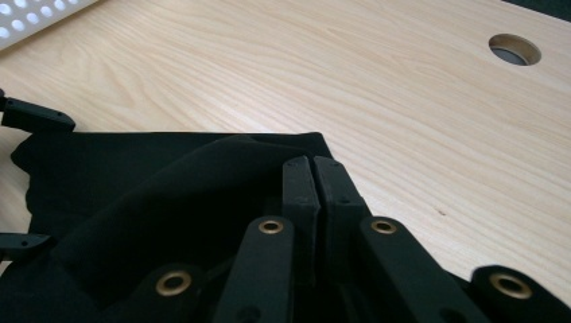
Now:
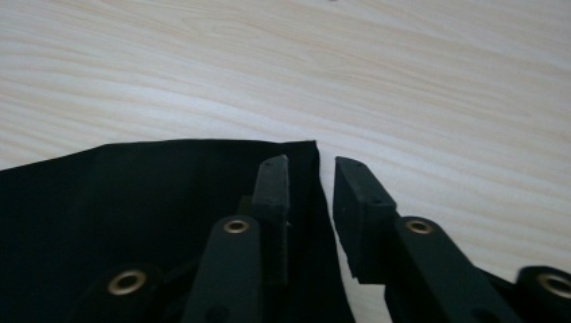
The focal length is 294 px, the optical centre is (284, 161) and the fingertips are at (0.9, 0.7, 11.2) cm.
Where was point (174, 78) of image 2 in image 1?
[387, 98]
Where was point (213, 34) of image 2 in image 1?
[417, 72]
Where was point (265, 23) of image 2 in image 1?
[460, 72]
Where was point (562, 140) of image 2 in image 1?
out of view
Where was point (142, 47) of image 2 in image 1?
[361, 70]
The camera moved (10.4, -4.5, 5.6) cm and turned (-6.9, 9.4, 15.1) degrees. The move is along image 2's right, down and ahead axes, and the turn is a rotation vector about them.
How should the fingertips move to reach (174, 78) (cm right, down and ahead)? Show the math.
In image 1: (387, 98)
Lens distortion: small
With the camera's turn undone = (387, 98) rotated by (6.9, -9.4, -15.1) degrees = (314, 45)
Disparity in x = 314 - 174 = 140 px
Pixels from centre = 314 - 284 = 30 px
Depth = (focal length * move right - pixels from centre * move ahead) / disparity = (294 * 10.4 - 30 * 5.6) / 140 = (3057.6 - 168) / 140 = 2889.6 / 140 = 20.6 cm
Right of the camera = (x - centre x) * depth / focal length = (174 - 284) * 20.6 / 294 = -7.7 cm
Down from the camera = (y - centre y) * depth / focal length = (78 - 161) * 20.6 / 294 = -5.8 cm
From the fingertips = (right, down, depth) - fingertips = (-7.7, -5.8, 20.6) - (0.9, 0.7, 11.2) = (-8.6, -6.5, 9.4) cm
Would closing now pinch that exact spot? no
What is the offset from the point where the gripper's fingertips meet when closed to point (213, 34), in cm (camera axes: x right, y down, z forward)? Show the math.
In image 1: (417, 72)
Lens distortion: small
With the camera's turn undone = (417, 72) rotated by (6.9, -9.4, -15.1) degrees = (336, 12)
Disparity in x = 336 - 213 = 123 px
Pixels from centre = 336 - 284 = 52 px
Depth = (focal length * move right - pixels from centre * move ahead) / disparity = (294 * 10.4 - 52 * 5.6) / 123 = (3057.6 - 291.2) / 123 = 2766.4 / 123 = 22.5 cm
Right of the camera = (x - centre x) * depth / focal length = (213 - 284) * 22.5 / 294 = -5.4 cm
Down from the camera = (y - centre y) * depth / focal length = (34 - 161) * 22.5 / 294 = -9.7 cm
From the fingertips = (right, down, depth) - fingertips = (-5.4, -9.7, 22.5) - (0.9, 0.7, 11.2) = (-6.3, -10.4, 11.3) cm
Would closing now pinch that exact spot? no
